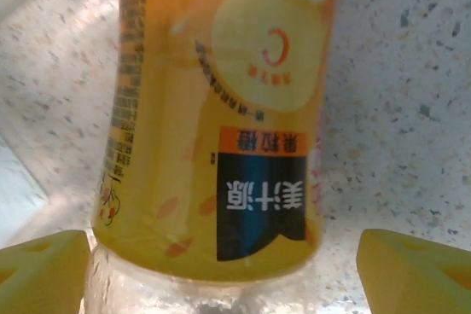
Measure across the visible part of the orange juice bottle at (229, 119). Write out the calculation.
Actual span ≈ 5.0 cm
Edges: (113, 110), (320, 127)
Apparent span = √((320 − 113)² + (127 − 110)²) = 208 px
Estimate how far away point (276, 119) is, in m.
0.07
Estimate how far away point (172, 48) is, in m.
0.07
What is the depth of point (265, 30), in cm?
6.8
